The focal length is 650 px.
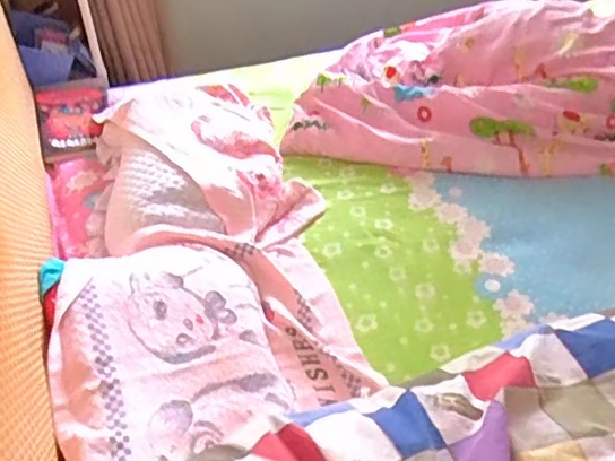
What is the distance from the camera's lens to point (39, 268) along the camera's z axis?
2.952 ft

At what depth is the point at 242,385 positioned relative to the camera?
80.6cm

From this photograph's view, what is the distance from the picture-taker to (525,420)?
715mm

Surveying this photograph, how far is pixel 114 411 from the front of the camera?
28.76 inches

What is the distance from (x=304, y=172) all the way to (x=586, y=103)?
0.546m

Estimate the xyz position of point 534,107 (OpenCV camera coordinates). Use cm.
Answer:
(42.7, -23.1, 122.5)

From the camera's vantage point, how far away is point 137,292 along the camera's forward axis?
865 mm

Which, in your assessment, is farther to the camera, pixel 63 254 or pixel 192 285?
pixel 63 254

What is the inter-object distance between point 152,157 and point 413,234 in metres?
0.462

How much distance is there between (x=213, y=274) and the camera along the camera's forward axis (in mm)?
947

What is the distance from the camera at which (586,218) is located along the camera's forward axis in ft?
3.703

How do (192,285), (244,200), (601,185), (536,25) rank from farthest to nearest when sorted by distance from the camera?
(536,25) → (601,185) → (244,200) → (192,285)

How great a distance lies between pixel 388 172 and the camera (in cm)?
123.5

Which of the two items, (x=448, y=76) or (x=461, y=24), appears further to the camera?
(x=461, y=24)

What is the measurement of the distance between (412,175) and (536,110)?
0.262 metres

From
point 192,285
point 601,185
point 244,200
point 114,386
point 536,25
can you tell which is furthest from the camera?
point 536,25

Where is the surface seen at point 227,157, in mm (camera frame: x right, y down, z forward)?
(-141, -129, 1154)

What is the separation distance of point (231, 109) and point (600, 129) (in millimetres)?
714

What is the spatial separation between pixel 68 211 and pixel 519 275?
800mm

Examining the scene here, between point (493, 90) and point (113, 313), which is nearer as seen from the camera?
point (113, 313)

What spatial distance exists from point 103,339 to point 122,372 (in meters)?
0.050

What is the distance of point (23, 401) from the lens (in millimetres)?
706

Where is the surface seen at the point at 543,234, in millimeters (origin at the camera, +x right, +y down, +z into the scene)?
(395, 7, 1091)
